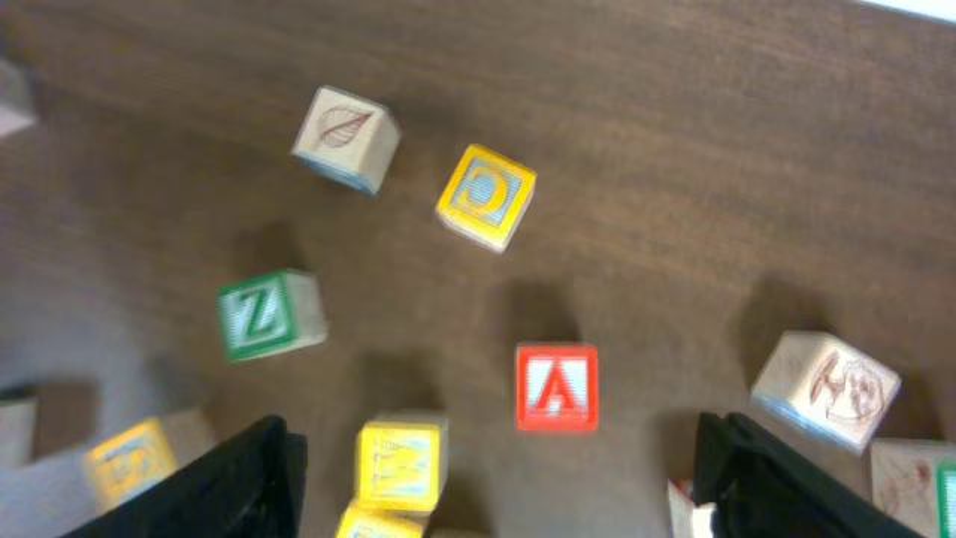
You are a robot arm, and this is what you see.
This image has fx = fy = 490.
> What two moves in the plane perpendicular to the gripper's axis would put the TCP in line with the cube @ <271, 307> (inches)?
3.3 inches to the left and 1.0 inches down.
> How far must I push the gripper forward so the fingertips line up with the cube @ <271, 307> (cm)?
10.0 centimeters.
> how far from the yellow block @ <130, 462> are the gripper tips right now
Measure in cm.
17.6 centimeters.
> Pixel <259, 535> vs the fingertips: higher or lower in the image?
Lower.
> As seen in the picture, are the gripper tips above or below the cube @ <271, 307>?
Below.
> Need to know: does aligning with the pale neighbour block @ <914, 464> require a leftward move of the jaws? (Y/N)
N.
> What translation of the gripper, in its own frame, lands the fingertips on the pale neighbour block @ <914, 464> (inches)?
6.6 inches to the right, 2.9 inches down and 2.6 inches forward.
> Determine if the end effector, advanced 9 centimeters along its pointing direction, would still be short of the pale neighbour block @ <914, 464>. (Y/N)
N.
